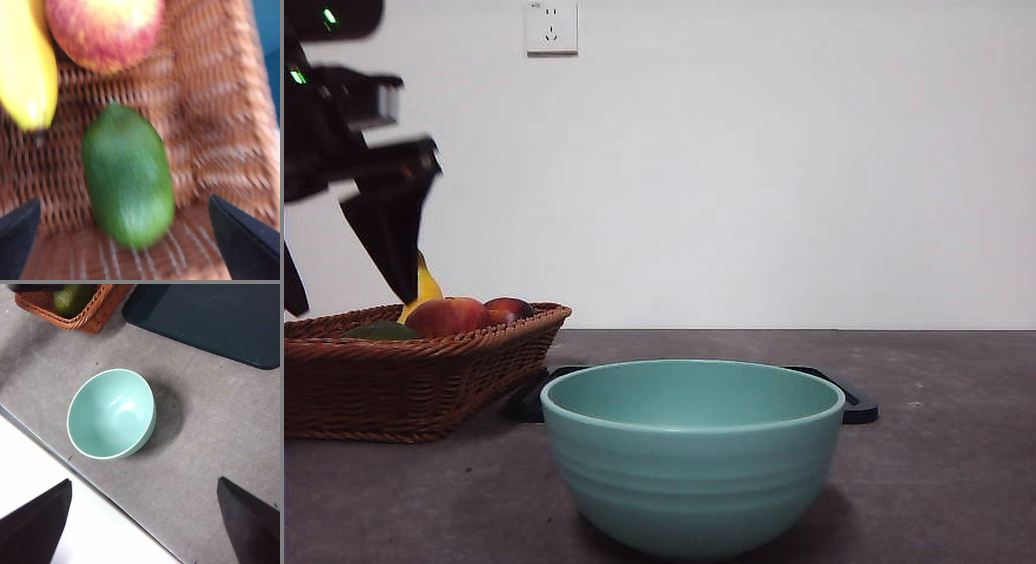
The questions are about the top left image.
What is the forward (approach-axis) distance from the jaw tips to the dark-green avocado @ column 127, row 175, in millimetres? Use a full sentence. For the fingertips to be even with the dark-green avocado @ column 127, row 175, the arm must advance 22 millimetres.
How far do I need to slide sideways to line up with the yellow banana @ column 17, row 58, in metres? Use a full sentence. Taken left-right from the claw, the yellow banana @ column 17, row 58 is located 0.063 metres left.
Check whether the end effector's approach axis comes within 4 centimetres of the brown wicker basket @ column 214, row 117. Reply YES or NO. NO
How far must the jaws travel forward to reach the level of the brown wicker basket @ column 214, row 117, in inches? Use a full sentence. The gripper's remaining advance to be level with the brown wicker basket @ column 214, row 117 is 2.6 inches.
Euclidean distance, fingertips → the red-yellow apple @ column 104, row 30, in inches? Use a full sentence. The straight-line distance between the gripper tips and the red-yellow apple @ column 104, row 30 is 3.5 inches.
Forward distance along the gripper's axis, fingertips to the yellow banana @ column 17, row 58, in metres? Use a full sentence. In the pointing direction, the distance still to close between the jaws and the yellow banana @ column 17, row 58 is 0.054 metres.
